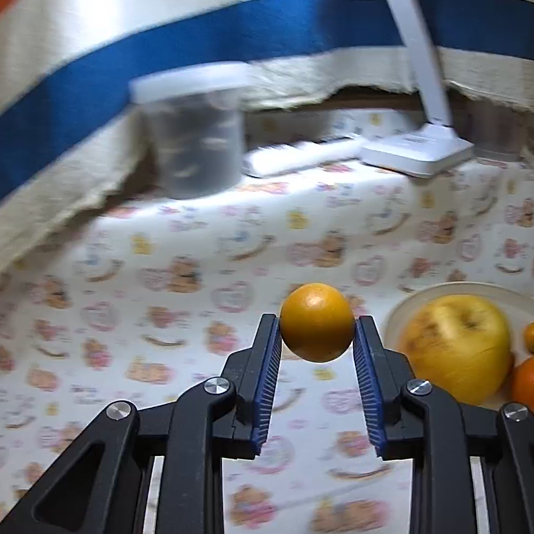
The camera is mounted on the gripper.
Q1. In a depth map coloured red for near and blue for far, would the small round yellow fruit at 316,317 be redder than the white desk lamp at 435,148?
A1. yes

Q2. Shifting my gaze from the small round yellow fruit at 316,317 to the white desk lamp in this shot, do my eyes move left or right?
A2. right

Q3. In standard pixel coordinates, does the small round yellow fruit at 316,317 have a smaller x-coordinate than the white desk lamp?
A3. yes

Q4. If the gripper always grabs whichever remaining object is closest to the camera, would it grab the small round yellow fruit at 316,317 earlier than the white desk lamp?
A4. yes

